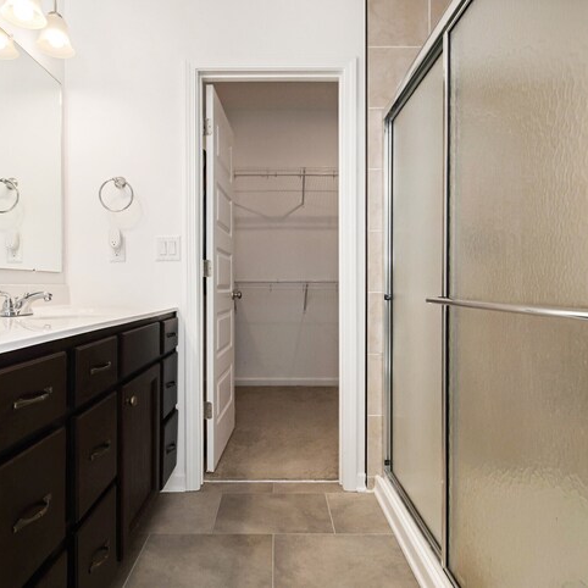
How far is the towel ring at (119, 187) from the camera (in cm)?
188.8
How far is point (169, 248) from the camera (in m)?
1.896
